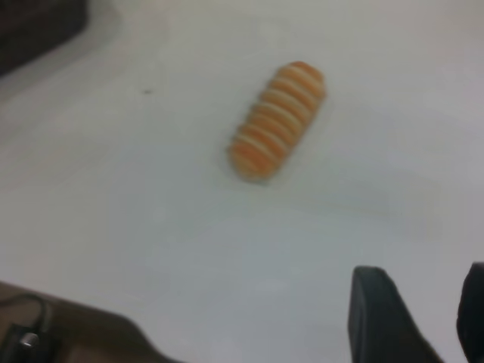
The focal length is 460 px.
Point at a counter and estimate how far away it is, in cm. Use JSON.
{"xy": [190, 228], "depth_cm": 46.2}
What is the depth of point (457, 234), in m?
0.457
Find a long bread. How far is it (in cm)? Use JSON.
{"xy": [277, 122], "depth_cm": 46.1}
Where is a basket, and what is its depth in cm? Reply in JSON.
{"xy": [38, 26], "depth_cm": 50.9}
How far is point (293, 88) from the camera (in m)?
0.478
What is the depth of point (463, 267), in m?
0.444
